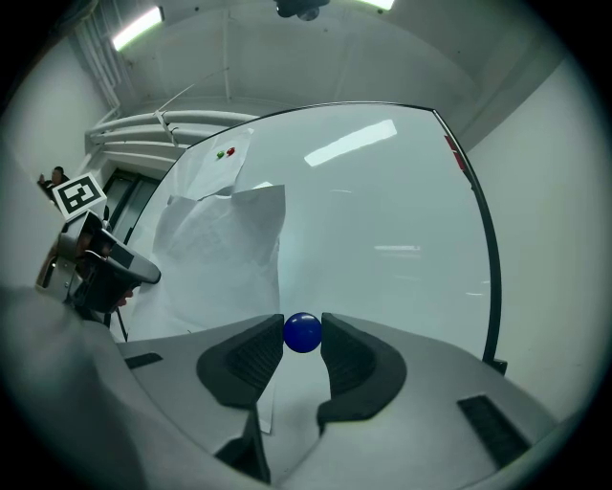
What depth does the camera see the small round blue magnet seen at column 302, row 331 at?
9.9 centimeters
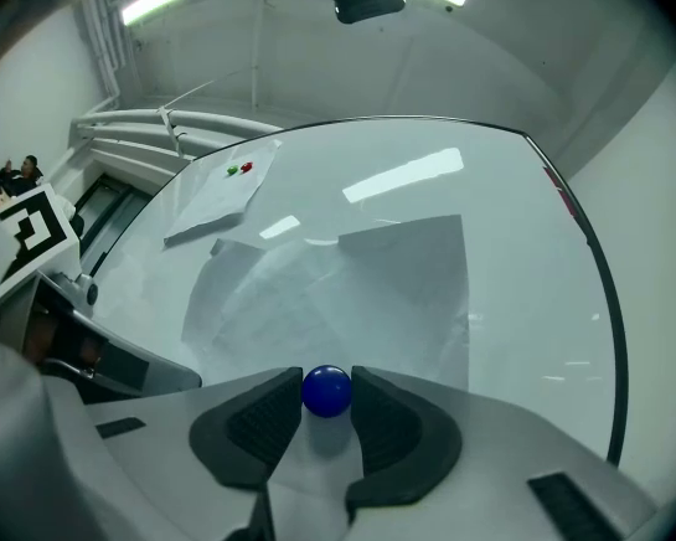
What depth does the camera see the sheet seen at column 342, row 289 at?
14.7 centimeters
